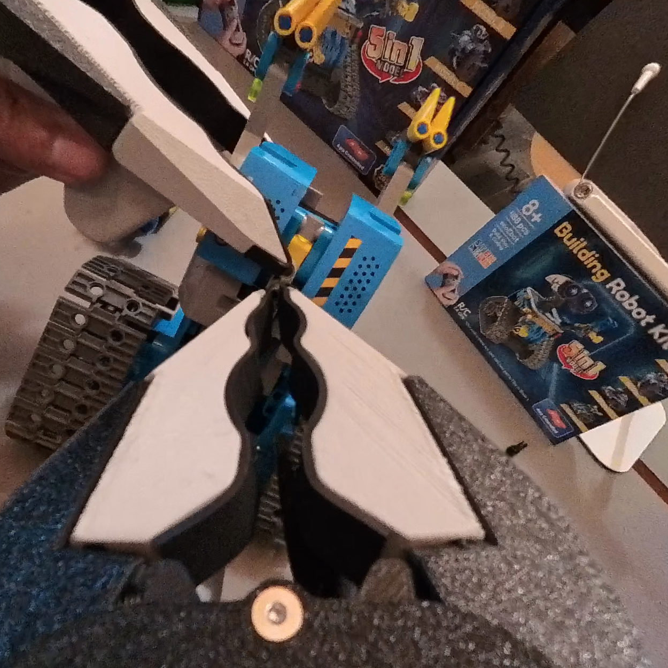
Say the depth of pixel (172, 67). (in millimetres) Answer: 160 mm.
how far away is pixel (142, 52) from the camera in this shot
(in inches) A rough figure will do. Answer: 6 in.
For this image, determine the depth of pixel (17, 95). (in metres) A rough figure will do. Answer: 0.12 m.
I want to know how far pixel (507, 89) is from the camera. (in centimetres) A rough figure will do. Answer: 195 cm.
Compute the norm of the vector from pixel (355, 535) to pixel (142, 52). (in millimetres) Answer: 177 mm.
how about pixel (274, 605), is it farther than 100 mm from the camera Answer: Nope.
